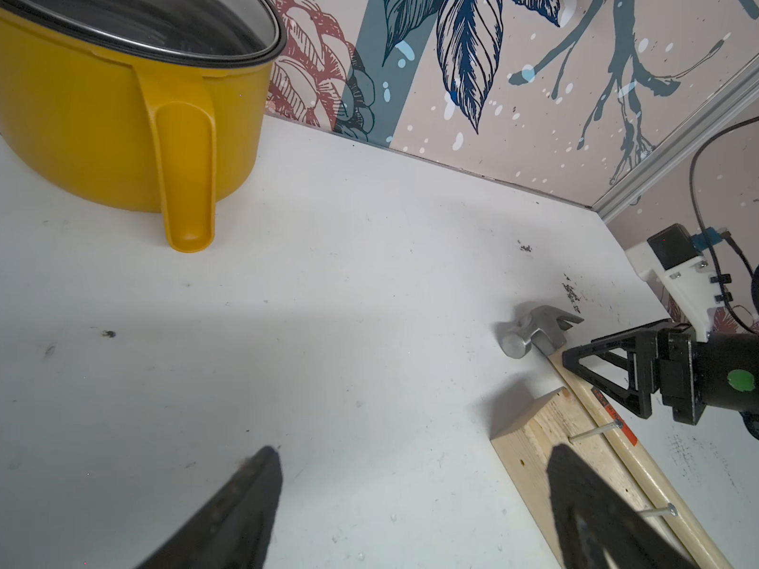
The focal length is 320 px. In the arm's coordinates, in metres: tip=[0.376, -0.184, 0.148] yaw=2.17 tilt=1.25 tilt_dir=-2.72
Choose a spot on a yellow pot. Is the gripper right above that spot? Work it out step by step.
Yellow pot: at (134, 121)
Going straight down, the gripper lands at: (302, 522)
Error right in the image ≈ -0.148 m
Error up in the image ≈ 0.152 m
Image right, in the arm's axes = (cos(yaw), sin(yaw)) = (cos(2.17), sin(2.17)) = (-0.564, 0.826)
Image up, in the arm's axes = (-sin(yaw), cos(yaw)) = (-0.826, -0.564)
Move = error right × image right + error up × image up = -0.148 × (-0.564, 0.826) + 0.152 × (-0.826, -0.564) = (-0.042, -0.208) m
New position = tip + move = (0.376, -0.184) + (-0.042, -0.208) = (0.334, -0.392) m
Length of the move = √((-0.042)² + (-0.208)²) = 0.212 m
Lined up (within 0.02 m)? 0.212 ≥ 0.02, so no
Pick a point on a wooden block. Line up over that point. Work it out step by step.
Wooden block: at (555, 417)
Going straight down, the gripper lands at: (302, 522)
Error right in the image ≈ 0.179 m
Error up in the image ≈ 0.070 m
Image right, in the arm's axes = (cos(yaw), sin(yaw)) = (cos(2.17), sin(2.17)) = (-0.564, 0.826)
Image up, in the arm's axes = (-sin(yaw), cos(yaw)) = (-0.826, -0.564)
Move = error right × image right + error up × image up = 0.179 × (-0.564, 0.826) + 0.070 × (-0.826, -0.564) = (-0.159, 0.108) m
New position = tip + move = (0.376, -0.184) + (-0.159, 0.108) = (0.217, -0.076) m
Length of the move = √((-0.159)² + 0.108²) = 0.192 m
Lined up before the move (within 0.02 m)? 0.192 ≥ 0.02, so no
